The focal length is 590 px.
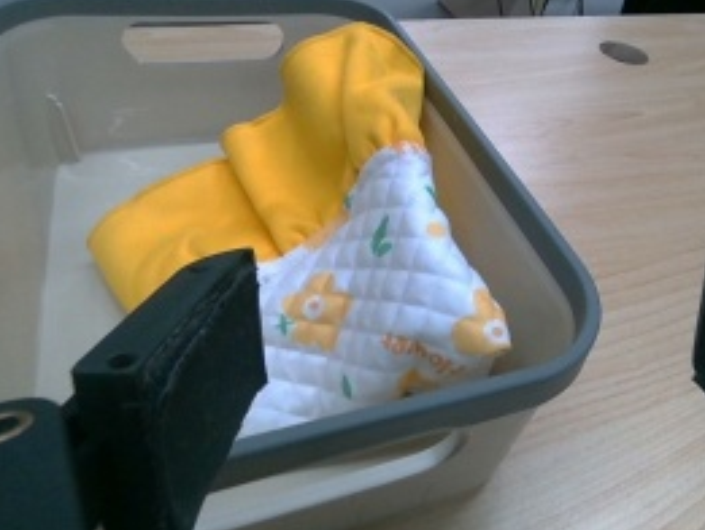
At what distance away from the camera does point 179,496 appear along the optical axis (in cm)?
7.2

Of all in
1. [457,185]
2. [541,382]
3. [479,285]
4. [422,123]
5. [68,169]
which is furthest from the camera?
[68,169]

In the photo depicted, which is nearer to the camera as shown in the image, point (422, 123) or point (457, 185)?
point (457, 185)

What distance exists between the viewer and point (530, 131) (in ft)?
1.360

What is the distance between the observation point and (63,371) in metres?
0.250

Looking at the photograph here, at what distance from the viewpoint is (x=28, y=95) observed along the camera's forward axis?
1.000 ft

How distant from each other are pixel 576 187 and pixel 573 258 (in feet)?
0.660

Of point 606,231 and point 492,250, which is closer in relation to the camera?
point 492,250

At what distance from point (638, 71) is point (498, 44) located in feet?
0.431

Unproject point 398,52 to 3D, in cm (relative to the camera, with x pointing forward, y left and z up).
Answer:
(26.4, -2.1, 9.7)

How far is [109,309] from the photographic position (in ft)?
0.892

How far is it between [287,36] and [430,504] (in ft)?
0.844

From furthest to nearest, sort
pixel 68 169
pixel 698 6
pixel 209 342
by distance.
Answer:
pixel 698 6 > pixel 68 169 > pixel 209 342

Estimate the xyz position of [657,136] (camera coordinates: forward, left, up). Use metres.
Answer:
(0.426, -0.235, 0.099)

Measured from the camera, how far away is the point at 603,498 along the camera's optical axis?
22.3cm

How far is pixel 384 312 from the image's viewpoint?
199mm

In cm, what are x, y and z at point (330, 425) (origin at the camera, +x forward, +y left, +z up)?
(14.1, 0.5, -3.8)

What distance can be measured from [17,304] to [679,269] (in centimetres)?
32.8

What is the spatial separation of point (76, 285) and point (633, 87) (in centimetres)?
44.7

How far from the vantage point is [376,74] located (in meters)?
0.249

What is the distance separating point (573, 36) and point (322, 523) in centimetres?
52.1

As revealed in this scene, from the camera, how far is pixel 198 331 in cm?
7.8

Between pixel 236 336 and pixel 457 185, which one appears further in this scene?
pixel 457 185
